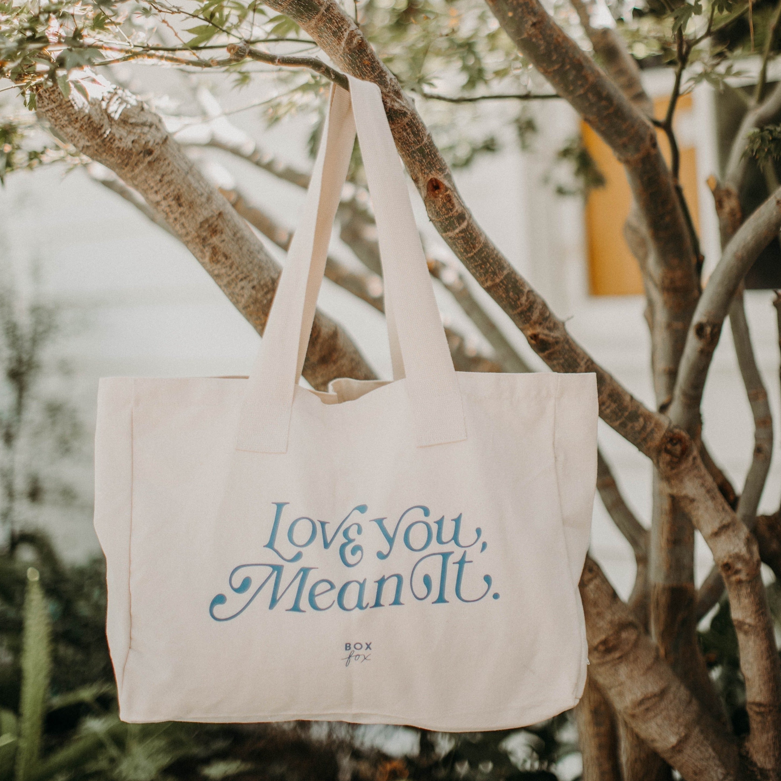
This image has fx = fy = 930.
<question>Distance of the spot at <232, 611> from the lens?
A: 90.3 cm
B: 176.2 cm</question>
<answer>A: 90.3 cm</answer>
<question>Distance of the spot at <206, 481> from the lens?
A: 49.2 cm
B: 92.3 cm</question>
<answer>B: 92.3 cm</answer>
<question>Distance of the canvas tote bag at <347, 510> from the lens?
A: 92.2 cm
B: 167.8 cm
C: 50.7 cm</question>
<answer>A: 92.2 cm</answer>
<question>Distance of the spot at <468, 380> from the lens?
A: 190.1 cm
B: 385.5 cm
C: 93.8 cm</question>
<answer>C: 93.8 cm</answer>
